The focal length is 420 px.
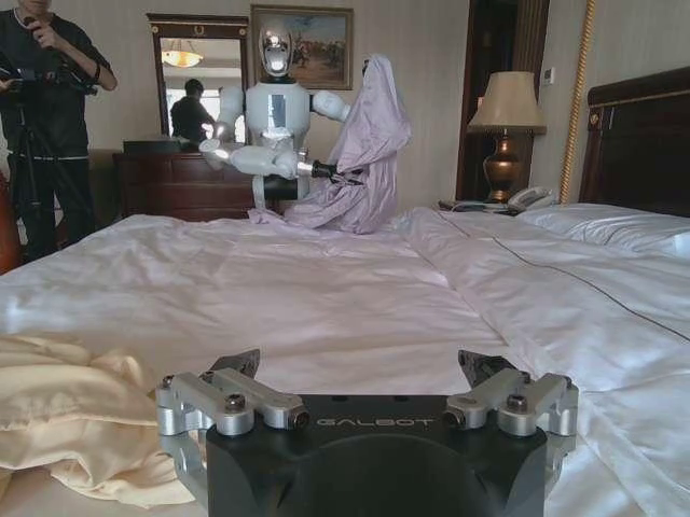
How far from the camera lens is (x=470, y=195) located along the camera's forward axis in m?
3.726

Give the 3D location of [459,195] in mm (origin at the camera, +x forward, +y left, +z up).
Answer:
(3745, -1054, 585)

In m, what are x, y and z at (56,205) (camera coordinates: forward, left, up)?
(2.114, 1.437, 0.284)

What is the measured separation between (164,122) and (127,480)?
347.9 centimetres

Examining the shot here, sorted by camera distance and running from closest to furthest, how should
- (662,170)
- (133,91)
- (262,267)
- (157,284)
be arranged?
(157,284) < (262,267) < (662,170) < (133,91)

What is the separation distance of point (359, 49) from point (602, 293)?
10.789 feet

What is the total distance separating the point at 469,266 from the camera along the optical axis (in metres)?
0.931

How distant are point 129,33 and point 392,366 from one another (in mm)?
3611

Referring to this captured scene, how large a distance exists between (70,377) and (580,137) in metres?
2.380

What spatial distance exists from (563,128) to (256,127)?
1.621 m

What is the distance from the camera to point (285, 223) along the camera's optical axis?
161.6 centimetres

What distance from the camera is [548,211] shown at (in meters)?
1.723

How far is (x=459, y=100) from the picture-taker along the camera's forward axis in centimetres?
361.5

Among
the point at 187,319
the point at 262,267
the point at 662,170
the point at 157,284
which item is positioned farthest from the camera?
the point at 662,170

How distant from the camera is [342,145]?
1447mm

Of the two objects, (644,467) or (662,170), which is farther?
(662,170)

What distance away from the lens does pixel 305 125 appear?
1.927 meters

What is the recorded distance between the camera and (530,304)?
2.276 ft

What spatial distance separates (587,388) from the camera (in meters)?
0.479

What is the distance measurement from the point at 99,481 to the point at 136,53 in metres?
3.636

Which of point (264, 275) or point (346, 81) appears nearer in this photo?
point (264, 275)

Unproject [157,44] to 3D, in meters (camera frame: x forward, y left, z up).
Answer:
(3.214, 1.405, 1.667)
